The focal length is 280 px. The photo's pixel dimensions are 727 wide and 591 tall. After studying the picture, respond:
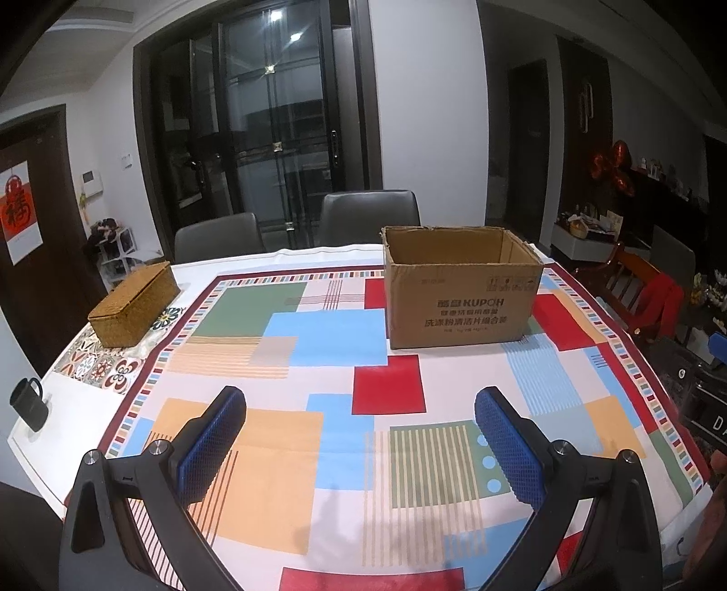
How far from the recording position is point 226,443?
0.276 feet

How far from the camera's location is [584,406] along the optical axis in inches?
11.45

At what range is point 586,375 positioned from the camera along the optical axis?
1.098 feet

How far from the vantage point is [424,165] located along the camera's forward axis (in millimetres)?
1307

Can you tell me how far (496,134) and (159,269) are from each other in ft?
12.886

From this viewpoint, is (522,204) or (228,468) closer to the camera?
(228,468)

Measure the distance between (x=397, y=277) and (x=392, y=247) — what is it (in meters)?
0.142

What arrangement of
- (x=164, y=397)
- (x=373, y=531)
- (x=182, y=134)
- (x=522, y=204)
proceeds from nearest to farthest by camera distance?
(x=373, y=531)
(x=164, y=397)
(x=182, y=134)
(x=522, y=204)

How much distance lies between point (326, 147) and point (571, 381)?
1.547 m

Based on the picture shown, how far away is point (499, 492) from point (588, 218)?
2601mm

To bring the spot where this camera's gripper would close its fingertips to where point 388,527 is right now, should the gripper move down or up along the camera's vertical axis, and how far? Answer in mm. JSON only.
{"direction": "down", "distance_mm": 184}

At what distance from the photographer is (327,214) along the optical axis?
3.384 ft

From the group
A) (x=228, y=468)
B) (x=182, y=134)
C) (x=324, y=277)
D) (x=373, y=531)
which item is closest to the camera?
(x=373, y=531)

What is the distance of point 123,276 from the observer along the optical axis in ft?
4.967

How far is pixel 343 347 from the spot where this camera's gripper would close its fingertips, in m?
0.321

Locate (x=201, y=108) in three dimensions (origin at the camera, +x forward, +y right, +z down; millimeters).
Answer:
(1204, -994, -1260)

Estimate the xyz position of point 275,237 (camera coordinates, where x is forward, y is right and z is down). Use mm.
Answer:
(1721, -554, -469)

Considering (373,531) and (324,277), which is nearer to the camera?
(373,531)

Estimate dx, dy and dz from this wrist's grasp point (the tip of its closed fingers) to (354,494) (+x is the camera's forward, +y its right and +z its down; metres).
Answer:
(0.121, -0.006, 0.163)

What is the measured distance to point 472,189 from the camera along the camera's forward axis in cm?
135.8

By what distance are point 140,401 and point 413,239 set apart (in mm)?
564

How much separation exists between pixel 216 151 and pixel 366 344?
1.681m

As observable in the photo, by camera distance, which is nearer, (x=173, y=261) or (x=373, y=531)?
(x=373, y=531)

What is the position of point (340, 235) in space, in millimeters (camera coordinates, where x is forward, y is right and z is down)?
(1045, -77, -283)

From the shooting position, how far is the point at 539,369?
14.45 inches

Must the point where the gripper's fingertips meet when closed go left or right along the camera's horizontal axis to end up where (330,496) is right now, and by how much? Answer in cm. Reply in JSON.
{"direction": "left", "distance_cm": 3.2}

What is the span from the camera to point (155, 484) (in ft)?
0.154
